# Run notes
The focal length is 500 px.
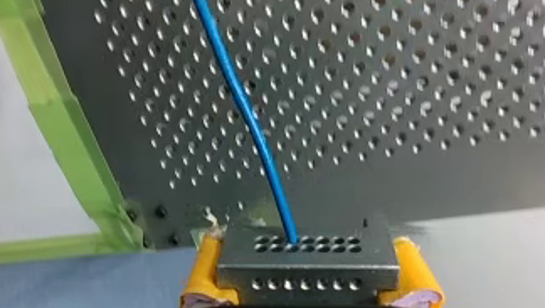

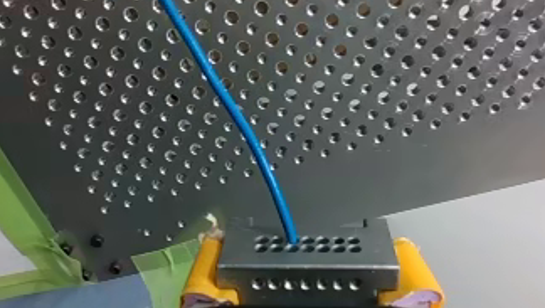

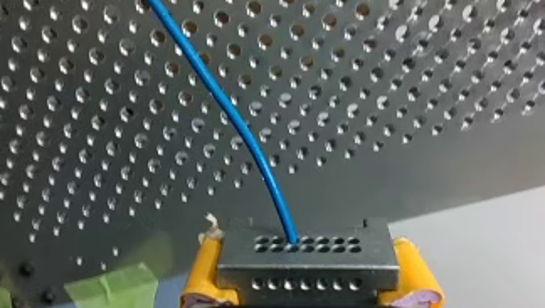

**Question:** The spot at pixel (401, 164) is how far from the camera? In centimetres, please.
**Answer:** Roughly 34.6 cm

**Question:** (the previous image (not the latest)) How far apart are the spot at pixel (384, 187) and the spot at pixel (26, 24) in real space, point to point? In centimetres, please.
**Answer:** Roughly 26.8 cm

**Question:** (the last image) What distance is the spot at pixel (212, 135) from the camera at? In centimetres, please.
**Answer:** Roughly 34.0 cm

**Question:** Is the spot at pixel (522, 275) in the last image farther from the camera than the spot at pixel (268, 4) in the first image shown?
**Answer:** Yes

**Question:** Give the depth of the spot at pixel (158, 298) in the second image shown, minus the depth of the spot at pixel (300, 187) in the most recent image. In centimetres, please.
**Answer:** 9.1 cm

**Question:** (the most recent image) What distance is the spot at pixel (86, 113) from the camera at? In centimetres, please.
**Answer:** Roughly 33.5 cm

